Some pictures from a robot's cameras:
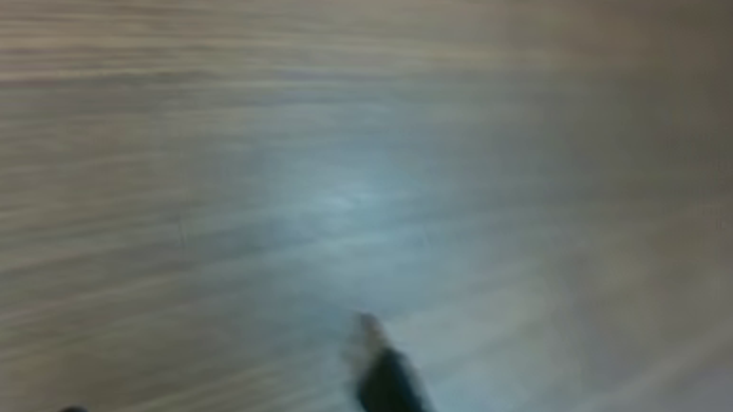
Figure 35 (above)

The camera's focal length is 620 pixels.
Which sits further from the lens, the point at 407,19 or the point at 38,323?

I think the point at 407,19.

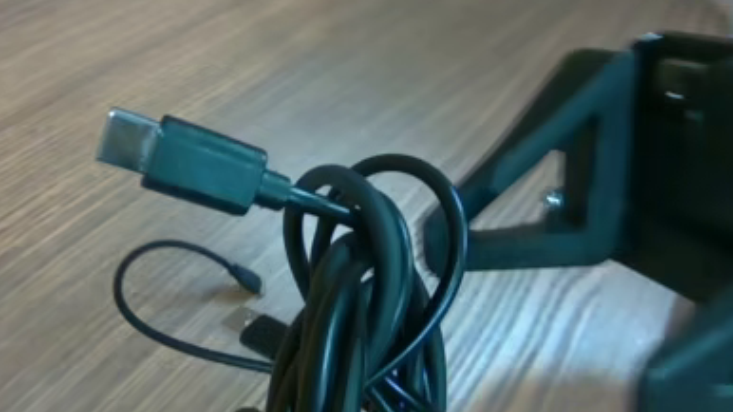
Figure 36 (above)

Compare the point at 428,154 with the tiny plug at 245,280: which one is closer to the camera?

The nearer one is the tiny plug at 245,280.

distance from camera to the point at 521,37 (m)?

Its depth is about 0.559 m.

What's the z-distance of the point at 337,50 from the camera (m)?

I'd say 0.434 m.

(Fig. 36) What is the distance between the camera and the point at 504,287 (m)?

Estimated at 0.410 m.

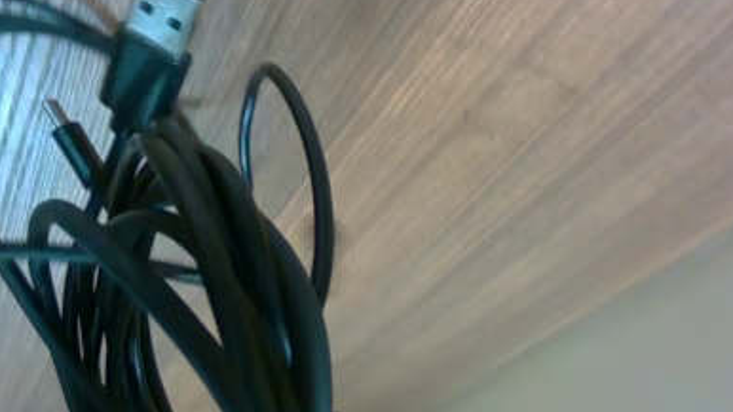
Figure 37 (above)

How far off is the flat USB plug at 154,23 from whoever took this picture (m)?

Approximately 0.189 m.

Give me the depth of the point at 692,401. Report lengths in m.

Approximately 0.538 m.

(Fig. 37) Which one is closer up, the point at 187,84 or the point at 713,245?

The closer one is the point at 187,84.

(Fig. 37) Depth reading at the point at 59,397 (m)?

Roughly 0.408 m.

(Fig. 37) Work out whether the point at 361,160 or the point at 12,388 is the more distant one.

The point at 12,388.

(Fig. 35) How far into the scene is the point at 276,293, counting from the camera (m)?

I'd estimate 0.268 m.

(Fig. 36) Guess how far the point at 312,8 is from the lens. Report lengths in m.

It's about 0.442 m away.

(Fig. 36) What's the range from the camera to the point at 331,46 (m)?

Depth: 0.433 m.

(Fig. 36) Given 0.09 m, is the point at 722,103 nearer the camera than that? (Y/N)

N

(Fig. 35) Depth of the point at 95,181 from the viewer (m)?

About 0.219 m from the camera.

